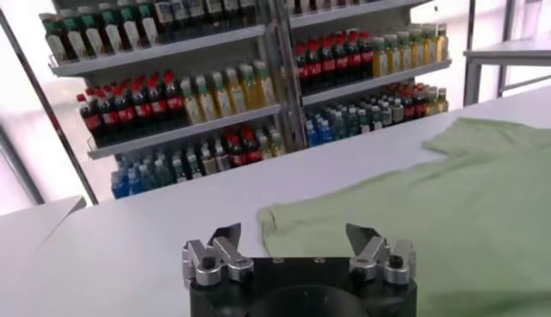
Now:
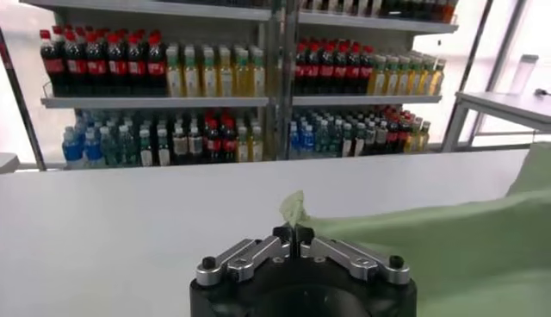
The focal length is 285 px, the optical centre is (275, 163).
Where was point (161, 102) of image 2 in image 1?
[185, 132]
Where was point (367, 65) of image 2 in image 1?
[366, 49]
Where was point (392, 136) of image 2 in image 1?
[408, 111]
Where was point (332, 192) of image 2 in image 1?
[343, 167]
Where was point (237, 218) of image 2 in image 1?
[263, 204]
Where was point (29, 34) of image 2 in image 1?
[69, 101]
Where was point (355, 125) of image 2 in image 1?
[369, 109]
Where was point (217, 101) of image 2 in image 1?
[234, 118]
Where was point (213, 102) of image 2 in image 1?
[230, 120]
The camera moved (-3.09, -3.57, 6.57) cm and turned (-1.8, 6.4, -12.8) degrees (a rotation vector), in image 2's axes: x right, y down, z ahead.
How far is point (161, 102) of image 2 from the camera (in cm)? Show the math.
Match in image 1: (185, 132)
Lens distortion: small
With the camera's turn undone = (185, 132) rotated by (1.8, -6.4, 12.8) degrees = (159, 98)
Shift in y = 98 - 102 = -4 px, too small to triangulate
Depth by eye: about 117.4 cm
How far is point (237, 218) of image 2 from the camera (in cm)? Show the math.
Match in image 1: (263, 204)
Lens distortion: small
With the camera's turn undone = (263, 204) rotated by (1.8, -6.4, 12.8) degrees = (223, 188)
Shift in y = 188 - 218 = -30 px
Pixels from centre = 188 - 163 = 25 px
Depth = (focal length * move down - pixels from centre * move ahead) / shift = (285 * (-3.57) - 25 * 6.57) / (-30) = (-1017.45 - 164.25) / (-30) = -1181.7 / (-30) = 39.4 cm
